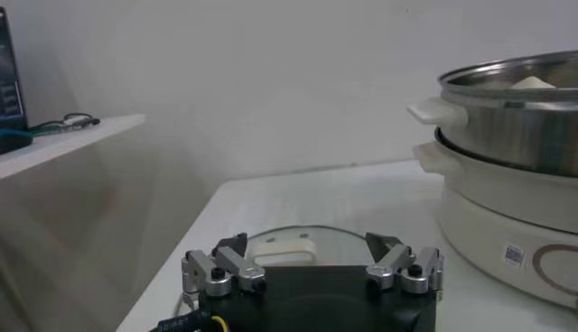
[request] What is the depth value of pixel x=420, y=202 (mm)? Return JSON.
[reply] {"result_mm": 523}
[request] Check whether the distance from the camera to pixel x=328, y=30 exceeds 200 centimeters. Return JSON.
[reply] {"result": false}
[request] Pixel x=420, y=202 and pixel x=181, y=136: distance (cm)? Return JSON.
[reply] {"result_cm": 56.3}
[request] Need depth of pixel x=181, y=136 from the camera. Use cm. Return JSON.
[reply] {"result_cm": 73.6}
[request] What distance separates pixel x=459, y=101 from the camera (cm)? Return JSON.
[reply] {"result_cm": 31.8}
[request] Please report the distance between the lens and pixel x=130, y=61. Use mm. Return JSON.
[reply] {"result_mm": 681}
